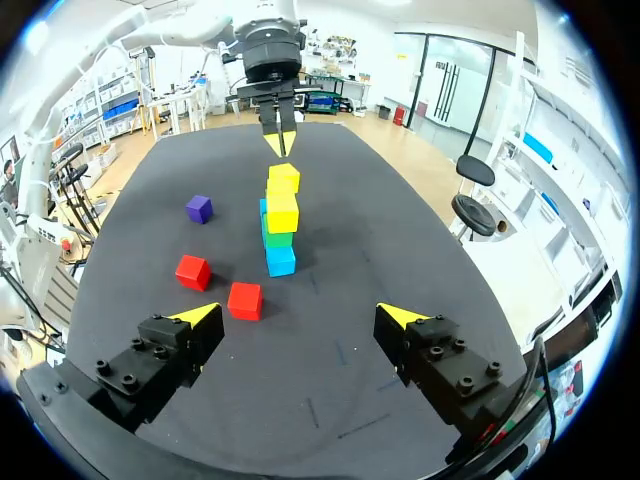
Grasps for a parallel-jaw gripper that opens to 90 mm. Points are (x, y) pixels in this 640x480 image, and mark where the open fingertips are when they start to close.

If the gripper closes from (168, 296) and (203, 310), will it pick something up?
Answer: No

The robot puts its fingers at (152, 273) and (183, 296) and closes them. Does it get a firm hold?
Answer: No

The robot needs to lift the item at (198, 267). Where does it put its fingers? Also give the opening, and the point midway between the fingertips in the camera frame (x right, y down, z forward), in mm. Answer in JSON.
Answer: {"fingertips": [[183, 298], [207, 258]], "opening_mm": 62, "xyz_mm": [-135, 55, 228]}

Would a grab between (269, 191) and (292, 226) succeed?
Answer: No

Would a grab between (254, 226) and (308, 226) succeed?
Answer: Yes

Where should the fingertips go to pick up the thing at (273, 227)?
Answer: [[258, 208], [301, 209]]

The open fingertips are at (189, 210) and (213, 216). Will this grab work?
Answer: Yes

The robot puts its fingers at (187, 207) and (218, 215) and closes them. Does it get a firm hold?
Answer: Yes

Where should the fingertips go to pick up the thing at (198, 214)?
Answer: [[183, 218], [218, 208]]

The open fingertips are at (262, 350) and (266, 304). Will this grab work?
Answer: No

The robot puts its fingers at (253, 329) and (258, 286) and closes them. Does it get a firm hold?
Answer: Yes

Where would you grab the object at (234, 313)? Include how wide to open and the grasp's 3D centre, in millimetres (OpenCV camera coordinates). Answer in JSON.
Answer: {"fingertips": [[225, 302], [271, 308]], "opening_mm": 52, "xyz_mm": [-64, 79, 214]}

